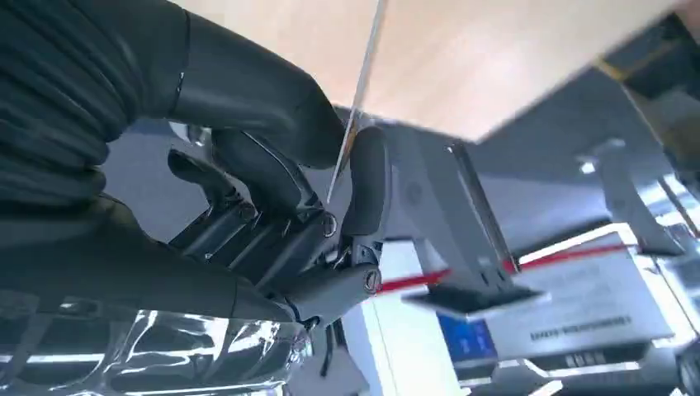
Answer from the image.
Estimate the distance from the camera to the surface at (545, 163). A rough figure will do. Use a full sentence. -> In this image, the depth of the surface at (545, 163) is roughly 3.0 meters.
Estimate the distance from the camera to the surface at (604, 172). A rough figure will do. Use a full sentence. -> In this image, the depth of the surface at (604, 172) is roughly 3.1 meters.
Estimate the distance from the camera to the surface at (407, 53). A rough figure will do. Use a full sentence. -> In this image, the depth of the surface at (407, 53) is roughly 0.4 meters.
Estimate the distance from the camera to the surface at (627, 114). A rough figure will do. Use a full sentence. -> In this image, the depth of the surface at (627, 114) is roughly 2.5 meters.
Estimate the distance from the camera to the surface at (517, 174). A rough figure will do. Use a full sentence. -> In this image, the depth of the surface at (517, 174) is roughly 3.0 meters.
